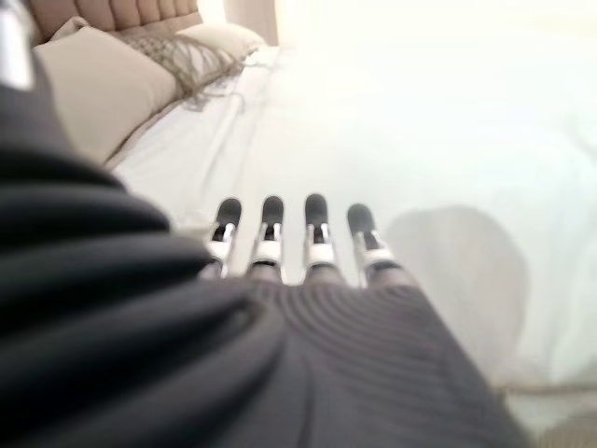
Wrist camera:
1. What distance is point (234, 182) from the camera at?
0.50 metres.
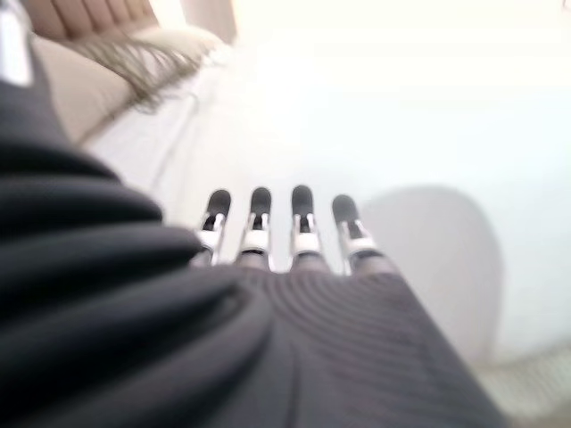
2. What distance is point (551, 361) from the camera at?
0.27 metres.
